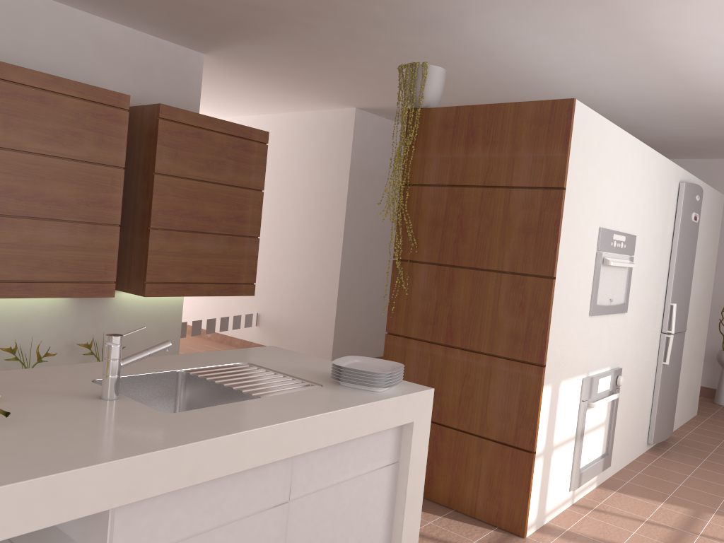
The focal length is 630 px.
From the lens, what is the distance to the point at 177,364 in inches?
84.9

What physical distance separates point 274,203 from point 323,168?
29.0 inches

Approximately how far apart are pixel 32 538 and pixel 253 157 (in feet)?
11.1

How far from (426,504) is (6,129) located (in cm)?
285

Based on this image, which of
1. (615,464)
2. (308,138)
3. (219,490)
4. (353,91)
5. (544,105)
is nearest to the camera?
(219,490)

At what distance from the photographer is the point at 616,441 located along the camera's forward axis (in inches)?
151

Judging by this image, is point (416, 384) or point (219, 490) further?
point (416, 384)

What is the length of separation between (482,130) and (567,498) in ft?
6.34

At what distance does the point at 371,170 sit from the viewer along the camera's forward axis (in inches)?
239

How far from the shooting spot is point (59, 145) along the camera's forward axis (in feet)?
11.2

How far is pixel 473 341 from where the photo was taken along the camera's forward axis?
3.05m

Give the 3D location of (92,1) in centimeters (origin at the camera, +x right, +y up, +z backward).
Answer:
(-154, 155, -360)

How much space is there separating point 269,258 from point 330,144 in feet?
4.47

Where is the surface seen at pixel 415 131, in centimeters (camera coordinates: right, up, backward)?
(28, 73, -324)

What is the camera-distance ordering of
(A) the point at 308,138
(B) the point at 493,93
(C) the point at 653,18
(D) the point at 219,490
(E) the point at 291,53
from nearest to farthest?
(D) the point at 219,490 < (C) the point at 653,18 < (E) the point at 291,53 < (B) the point at 493,93 < (A) the point at 308,138

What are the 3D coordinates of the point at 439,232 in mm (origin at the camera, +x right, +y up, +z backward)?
(394, 200, -3189)

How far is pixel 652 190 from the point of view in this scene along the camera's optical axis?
3.86m

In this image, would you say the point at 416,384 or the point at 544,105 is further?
the point at 544,105

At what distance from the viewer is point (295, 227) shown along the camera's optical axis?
626cm

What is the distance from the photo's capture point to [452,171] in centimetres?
315

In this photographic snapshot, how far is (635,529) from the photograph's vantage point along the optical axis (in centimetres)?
309

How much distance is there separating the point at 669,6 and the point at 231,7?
2237 mm
